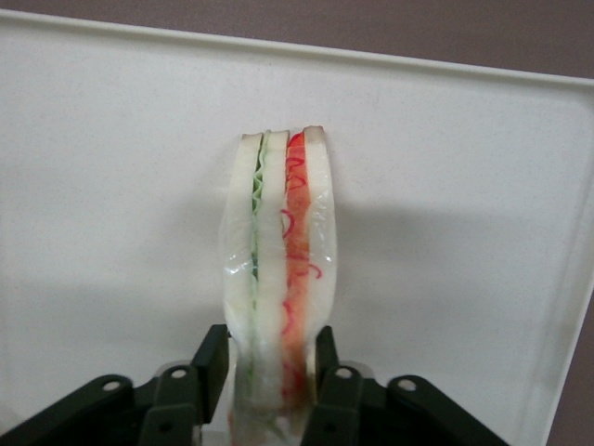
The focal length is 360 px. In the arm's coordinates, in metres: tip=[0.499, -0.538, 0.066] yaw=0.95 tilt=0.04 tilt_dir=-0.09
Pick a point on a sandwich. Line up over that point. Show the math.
Sandwich: pixel (277, 280)
Going straight down, the gripper lands at: (272, 343)
Offset right in the picture: about 0.004 m
Offset up in the picture: about 0.035 m
Picture right, in the arm's axes = (cos(yaw), sin(yaw)) = (cos(0.95), sin(0.95)) = (0.582, 0.813)
Picture up, in the arm's axes = (-sin(yaw), cos(yaw)) = (-0.813, 0.582)
Move = offset right * picture right + offset up * picture up = 0.004 * (0.582, 0.813) + 0.035 * (-0.813, 0.582) = (-0.026, 0.024) m
Target = tip + move = (0.499, -0.538) + (-0.026, 0.024) = (0.473, -0.514) m
Distance to move = sqrt((-0.026)^2 + 0.024^2) = 0.035 m
Already lined up (within 0.02 m)? 0.035 >= 0.02, so no
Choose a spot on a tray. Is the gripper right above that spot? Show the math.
Tray: pixel (112, 186)
Going straight down, the gripper lands at: (272, 343)
Offset right in the picture: about -0.093 m
Offset up in the picture: about 0.068 m
Picture right, in the arm's axes = (cos(yaw), sin(yaw)) = (cos(0.95), sin(0.95)) = (0.582, 0.813)
Picture up, in the arm's axes = (-sin(yaw), cos(yaw)) = (-0.813, 0.582)
Move = offset right * picture right + offset up * picture up = -0.093 * (0.582, 0.813) + 0.068 * (-0.813, 0.582) = (-0.109, -0.036) m
Target = tip + move = (0.499, -0.538) + (-0.109, -0.036) = (0.390, -0.574) m
Distance to move = sqrt((-0.109)^2 + (-0.036)^2) = 0.115 m
Lined up (within 0.02 m)? 0.115 >= 0.02, so no
